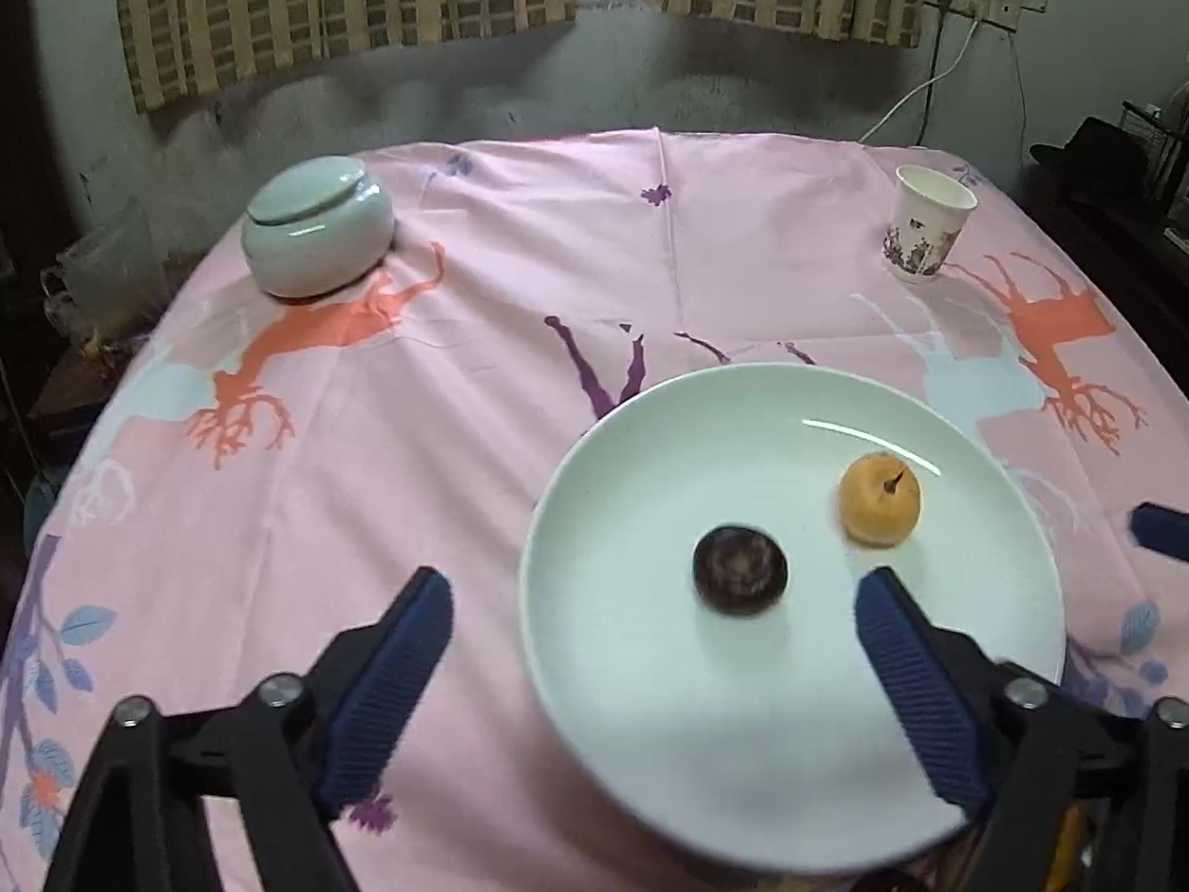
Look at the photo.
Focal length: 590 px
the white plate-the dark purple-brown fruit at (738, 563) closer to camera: the white plate
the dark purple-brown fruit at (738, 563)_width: 41 millimetres
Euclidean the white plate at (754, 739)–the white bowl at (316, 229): 443 millimetres
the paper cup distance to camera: 392 millimetres
